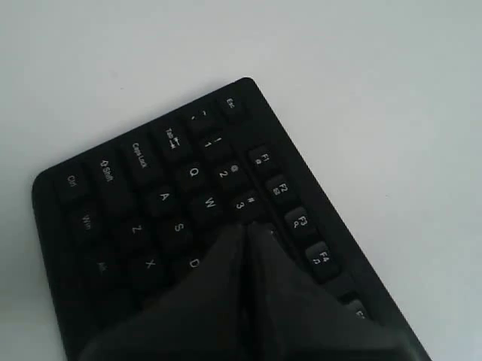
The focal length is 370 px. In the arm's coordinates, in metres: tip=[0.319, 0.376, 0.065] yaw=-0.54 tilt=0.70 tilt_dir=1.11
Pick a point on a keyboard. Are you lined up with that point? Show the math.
Keyboard: pixel (131, 212)
Going straight down, the gripper lands at: (249, 279)
Offset right in the image ≈ -0.061 m
Offset up in the image ≈ 0.031 m
Image right, in the arm's axes = (cos(yaw), sin(yaw)) = (cos(-0.54), sin(-0.54)) = (0.858, -0.514)
Image up, in the arm's axes = (-sin(yaw), cos(yaw)) = (0.514, 0.858)
Move = offset right × image right + offset up × image up = -0.061 × (0.858, -0.514) + 0.031 × (0.514, 0.858) = (-0.036, 0.058) m
Goal = tip + move = (0.319, 0.376) + (-0.036, 0.058) = (0.283, 0.434) m
Distance to move = √((-0.036)² + 0.058²) = 0.068 m
Lined up (within 0.02 m)? 0.068 ≥ 0.02, so no
